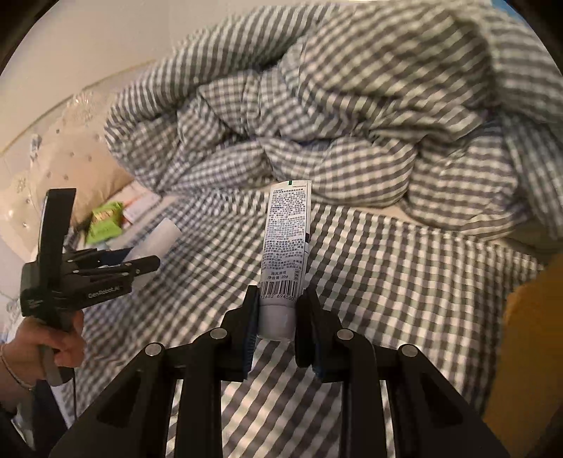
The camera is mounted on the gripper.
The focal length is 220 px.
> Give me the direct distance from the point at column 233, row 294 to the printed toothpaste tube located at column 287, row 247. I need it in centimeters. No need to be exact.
Around 15 cm, point to point.
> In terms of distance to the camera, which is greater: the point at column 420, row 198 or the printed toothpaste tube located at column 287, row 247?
The point at column 420, row 198 is the more distant one.
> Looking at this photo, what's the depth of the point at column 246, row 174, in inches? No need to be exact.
I'd say 16 in.
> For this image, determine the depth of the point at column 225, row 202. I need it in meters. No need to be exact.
Depth: 0.41 m.
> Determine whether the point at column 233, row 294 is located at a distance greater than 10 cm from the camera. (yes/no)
Yes
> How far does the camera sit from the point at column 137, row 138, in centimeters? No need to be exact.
Roughly 35 cm.
